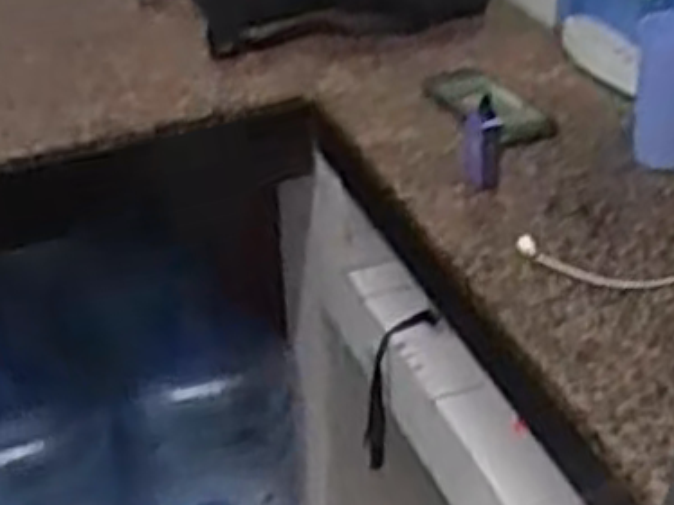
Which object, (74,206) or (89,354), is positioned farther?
(89,354)

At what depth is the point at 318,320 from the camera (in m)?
1.65

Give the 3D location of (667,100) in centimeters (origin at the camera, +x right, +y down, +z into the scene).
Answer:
(33.4, -15.4, 126.7)

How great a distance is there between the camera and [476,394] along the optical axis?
1270 millimetres

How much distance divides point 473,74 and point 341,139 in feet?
0.57

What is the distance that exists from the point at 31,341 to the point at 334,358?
0.40 m

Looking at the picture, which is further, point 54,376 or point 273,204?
point 54,376

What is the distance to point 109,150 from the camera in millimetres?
1449

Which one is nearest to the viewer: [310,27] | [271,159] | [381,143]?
[381,143]

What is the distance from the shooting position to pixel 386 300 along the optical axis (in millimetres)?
1562

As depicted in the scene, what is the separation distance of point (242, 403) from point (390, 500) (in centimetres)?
29.0

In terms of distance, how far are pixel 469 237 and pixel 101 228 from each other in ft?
1.98

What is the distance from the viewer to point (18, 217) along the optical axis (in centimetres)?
137.7

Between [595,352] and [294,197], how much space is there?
0.61 m

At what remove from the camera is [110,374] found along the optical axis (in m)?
1.73

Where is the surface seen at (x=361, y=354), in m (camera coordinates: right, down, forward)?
(0.029, 0.123, 1.534)

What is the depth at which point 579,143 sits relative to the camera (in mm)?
1331

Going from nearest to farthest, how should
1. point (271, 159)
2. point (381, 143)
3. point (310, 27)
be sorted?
1. point (381, 143)
2. point (271, 159)
3. point (310, 27)

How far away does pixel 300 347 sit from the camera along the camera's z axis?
1705mm

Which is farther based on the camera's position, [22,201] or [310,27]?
[310,27]

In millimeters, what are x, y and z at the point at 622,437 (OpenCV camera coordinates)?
(212, 137, 929)

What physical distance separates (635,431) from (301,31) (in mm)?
869

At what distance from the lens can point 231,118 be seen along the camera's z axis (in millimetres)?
1476
